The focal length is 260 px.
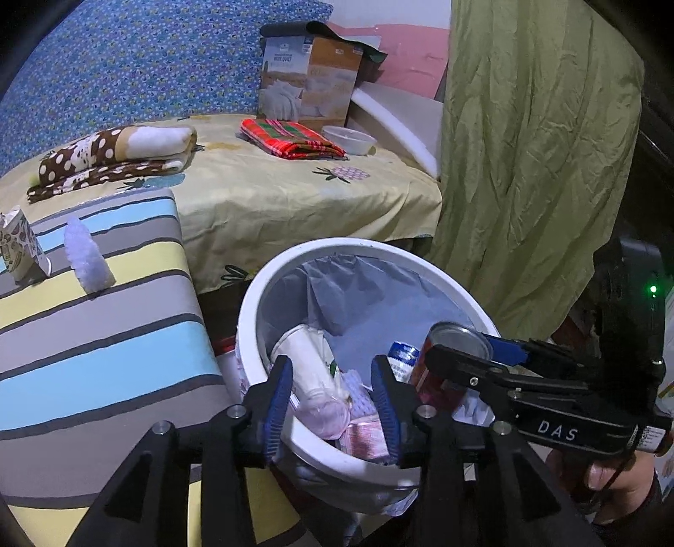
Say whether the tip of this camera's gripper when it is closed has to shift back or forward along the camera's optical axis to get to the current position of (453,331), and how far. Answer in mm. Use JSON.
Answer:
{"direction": "forward", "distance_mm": 39}

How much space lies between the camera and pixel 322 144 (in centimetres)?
70.2

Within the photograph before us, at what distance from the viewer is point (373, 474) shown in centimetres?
11.5

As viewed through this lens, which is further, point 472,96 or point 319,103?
point 319,103

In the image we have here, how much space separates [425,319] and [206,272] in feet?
1.370

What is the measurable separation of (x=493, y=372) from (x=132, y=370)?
20.8 centimetres

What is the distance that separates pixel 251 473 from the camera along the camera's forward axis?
4.23 inches

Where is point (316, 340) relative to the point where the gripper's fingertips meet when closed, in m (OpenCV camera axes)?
(-0.016, 0.007, 0.110)

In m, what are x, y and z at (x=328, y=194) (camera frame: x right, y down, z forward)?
(-0.014, -0.231, 0.562)

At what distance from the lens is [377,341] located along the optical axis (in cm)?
31.8

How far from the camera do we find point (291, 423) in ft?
0.417

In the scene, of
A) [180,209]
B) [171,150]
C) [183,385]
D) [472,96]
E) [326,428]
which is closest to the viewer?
[183,385]

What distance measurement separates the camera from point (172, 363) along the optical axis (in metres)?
0.135

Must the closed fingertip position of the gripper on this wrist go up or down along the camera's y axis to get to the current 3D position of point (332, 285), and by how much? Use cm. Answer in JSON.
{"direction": "up", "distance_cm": 4.6}

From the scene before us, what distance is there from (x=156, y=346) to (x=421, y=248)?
0.906m

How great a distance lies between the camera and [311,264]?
0.839 feet

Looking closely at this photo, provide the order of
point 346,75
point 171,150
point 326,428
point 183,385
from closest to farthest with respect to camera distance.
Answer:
point 183,385 → point 326,428 → point 171,150 → point 346,75

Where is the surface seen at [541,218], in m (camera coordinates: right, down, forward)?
(0.669, -0.250, 0.616)

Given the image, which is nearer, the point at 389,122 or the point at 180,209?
the point at 180,209

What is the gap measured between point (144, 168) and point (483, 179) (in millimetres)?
1010

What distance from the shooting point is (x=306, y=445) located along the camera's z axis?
0.393 feet

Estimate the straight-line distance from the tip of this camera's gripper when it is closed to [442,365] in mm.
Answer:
65

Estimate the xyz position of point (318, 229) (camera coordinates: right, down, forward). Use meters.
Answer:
(-0.037, -0.153, 0.586)

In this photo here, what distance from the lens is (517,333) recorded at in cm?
86.8

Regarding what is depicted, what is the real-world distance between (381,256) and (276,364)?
20.5cm

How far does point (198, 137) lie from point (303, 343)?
0.886 metres
